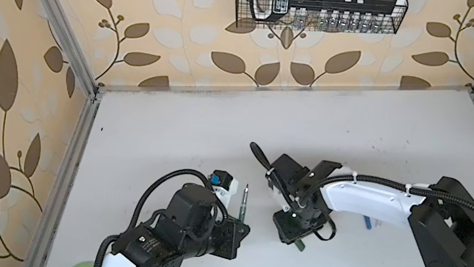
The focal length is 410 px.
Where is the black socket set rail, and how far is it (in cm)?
(326, 5), 85.8 cm
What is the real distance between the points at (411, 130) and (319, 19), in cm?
45.1
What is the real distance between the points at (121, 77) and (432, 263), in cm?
101.2
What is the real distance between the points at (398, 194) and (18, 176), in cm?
82.2
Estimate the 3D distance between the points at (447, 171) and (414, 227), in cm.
62.0
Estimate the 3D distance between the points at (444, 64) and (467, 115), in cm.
16.2
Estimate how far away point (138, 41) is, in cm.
113.4
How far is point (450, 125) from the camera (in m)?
1.137
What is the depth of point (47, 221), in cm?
100.8
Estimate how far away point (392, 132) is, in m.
1.118
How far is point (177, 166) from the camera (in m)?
1.055
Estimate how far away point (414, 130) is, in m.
1.130
